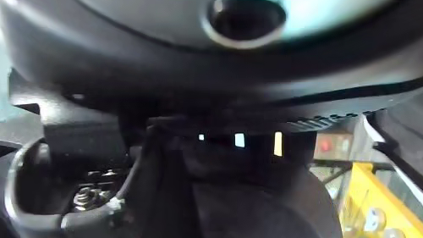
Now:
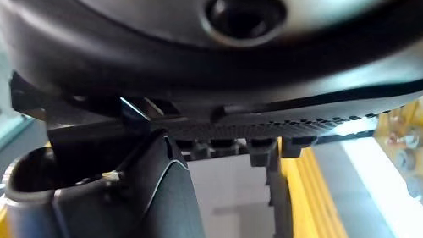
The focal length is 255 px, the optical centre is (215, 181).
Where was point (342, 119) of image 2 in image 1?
on the gripper
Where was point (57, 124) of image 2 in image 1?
on the gripper
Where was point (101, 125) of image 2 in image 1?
moved
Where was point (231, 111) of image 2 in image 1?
on the gripper
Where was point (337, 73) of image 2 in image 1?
on the gripper
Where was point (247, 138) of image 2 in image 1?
on the gripper
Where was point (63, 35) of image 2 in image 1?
on the gripper
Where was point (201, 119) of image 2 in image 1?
on the gripper
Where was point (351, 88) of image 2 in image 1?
on the gripper
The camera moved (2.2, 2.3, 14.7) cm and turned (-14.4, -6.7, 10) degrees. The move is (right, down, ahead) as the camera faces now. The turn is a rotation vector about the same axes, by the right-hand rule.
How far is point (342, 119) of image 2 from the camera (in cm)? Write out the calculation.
Same point in image 1: it moves with the camera, so can't triangulate
Depth ~ 8.1 cm
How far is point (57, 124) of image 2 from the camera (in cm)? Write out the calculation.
Same point in image 1: it moves with the camera, so can't triangulate
Depth ~ 7.2 cm
